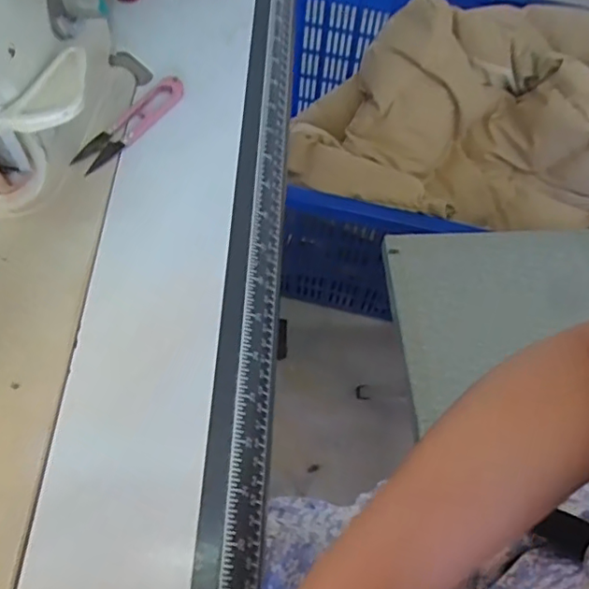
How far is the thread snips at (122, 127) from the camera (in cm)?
41.8
